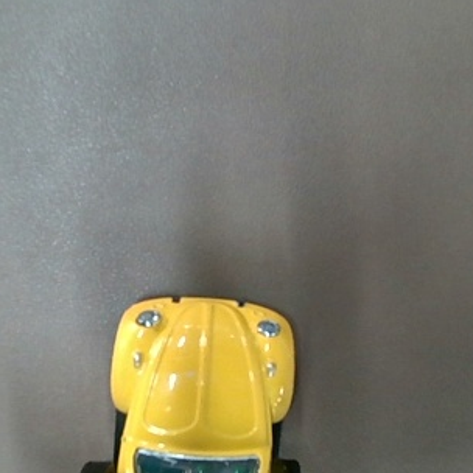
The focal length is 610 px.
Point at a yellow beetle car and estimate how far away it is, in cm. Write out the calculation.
Location: (203, 367)
Edges: (118, 463), (270, 469)
Size in the image = sqrt((270 - 118)^2 + (469 - 463)^2) = 152 px
Physical size ≈ 3.6 cm
Depth = focal length * physical size / size in the image = 610 * 3.6 / 152 = 14.4 cm
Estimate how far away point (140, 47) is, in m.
0.16
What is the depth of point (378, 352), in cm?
16.7
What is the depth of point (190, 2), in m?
0.16
